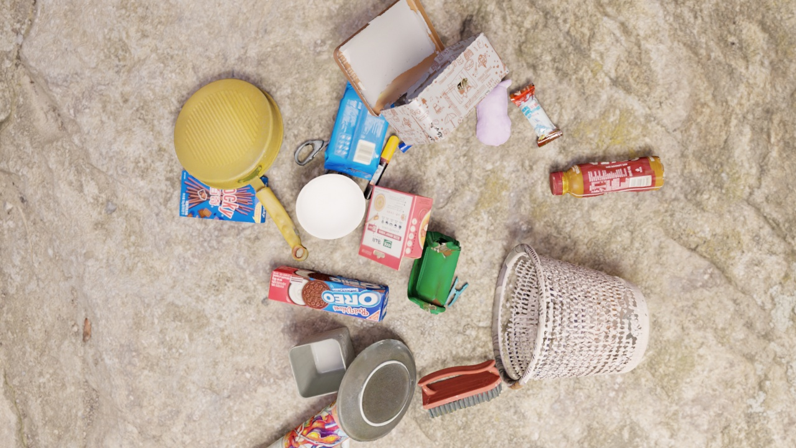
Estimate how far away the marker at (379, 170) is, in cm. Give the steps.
Opposite edges: (396, 136), (364, 196)
Physical size across the view ≈ 12.2 cm
Apparent size = sqrt((396 - 364)^2 + (196 - 136)^2) = 68 px
Focal length ≈ 570 px
Depth = focal length * physical size / apparent size = 570 * 12.2 / 68 = 102.3 cm
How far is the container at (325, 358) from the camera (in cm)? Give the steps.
Opposite edges: (291, 369), (354, 351)
Physical size across the view ≈ 11.3 cm
Apparent size = sqrt((354 - 291)^2 + (369 - 351)^2) = 66 px
Depth = focal length * physical size / apparent size = 570 * 11.3 / 66 = 97.6 cm
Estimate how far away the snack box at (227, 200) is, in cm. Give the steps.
Opposite edges: (179, 204), (266, 211)
Physical size across the view ≈ 15.9 cm
Apparent size = sqrt((266 - 179)^2 + (211 - 204)^2) = 87 px
Depth = focal length * physical size / apparent size = 570 * 15.9 / 87 = 104.2 cm
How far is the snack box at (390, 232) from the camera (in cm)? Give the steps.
Opposite edges: (404, 192), (386, 266)
Physical size across the view ≈ 12.9 cm
Apparent size = sqrt((404 - 386)^2 + (266 - 192)^2) = 76 px
Depth = focal length * physical size / apparent size = 570 * 12.9 / 76 = 96.8 cm
